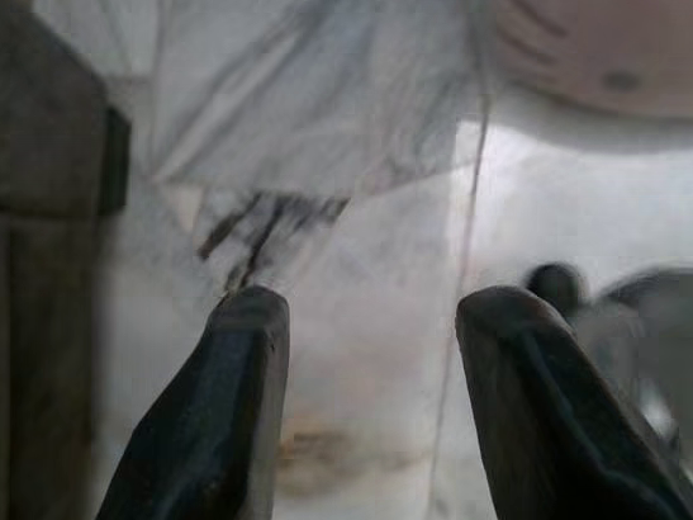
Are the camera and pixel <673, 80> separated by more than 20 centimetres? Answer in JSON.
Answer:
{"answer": true}
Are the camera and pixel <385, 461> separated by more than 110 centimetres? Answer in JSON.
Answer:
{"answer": false}
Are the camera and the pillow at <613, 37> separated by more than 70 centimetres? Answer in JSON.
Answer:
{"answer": false}
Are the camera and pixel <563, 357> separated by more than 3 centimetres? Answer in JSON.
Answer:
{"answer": true}
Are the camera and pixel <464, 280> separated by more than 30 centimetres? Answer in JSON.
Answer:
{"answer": true}
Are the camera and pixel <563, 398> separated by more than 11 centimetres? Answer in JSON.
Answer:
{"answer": false}
